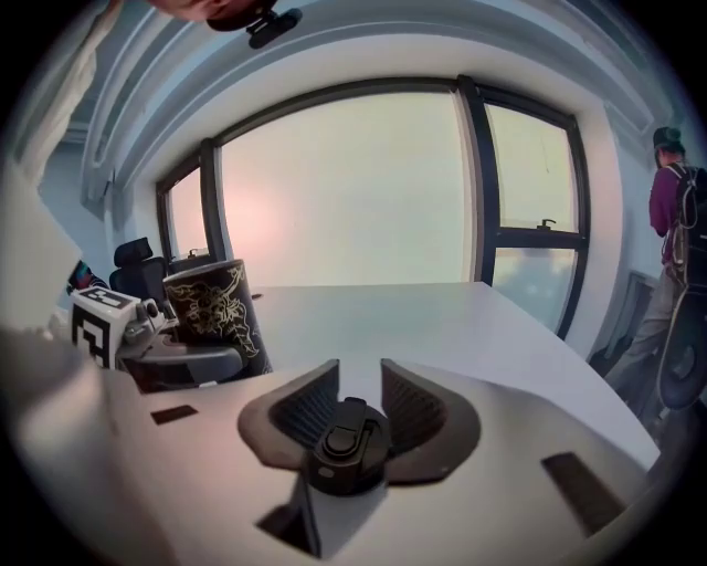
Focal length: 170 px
Work out how far the cup at (213, 305) is from the camera's viewpoint. A rough figure will do. Answer: 5 inches
How far away does the point at (301, 232) sit from the point where this was shot? A rough figure will do. Answer: 37 inches
Work out how far the point at (301, 232) is from the cup at (213, 305). A rough figure will do. Answer: 36 inches
How far off is the point at (401, 216) from whoever took this picture? A rough figure will do. Answer: 33 inches
Along the viewing direction, how far away is the point at (460, 243)? A rough figure will do. Answer: 32 inches
More than 33 inches between the camera and the point at (323, 331)? Answer: nope
Let me know the depth of the point at (347, 217). A rough figure will do. Answer: 35 inches
